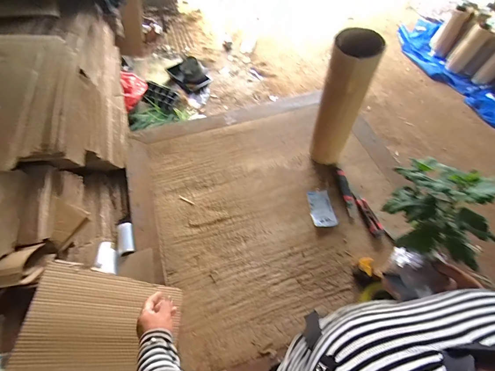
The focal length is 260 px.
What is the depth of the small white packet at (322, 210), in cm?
89.9
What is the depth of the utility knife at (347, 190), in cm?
92.4
